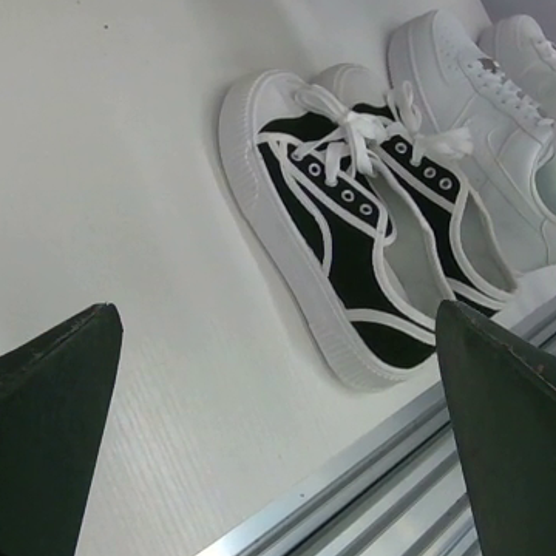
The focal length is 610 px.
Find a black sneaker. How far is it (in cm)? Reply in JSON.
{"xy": [300, 166], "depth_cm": 41.1}
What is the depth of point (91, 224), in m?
0.36
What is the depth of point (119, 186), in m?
0.38
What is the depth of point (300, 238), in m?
0.41
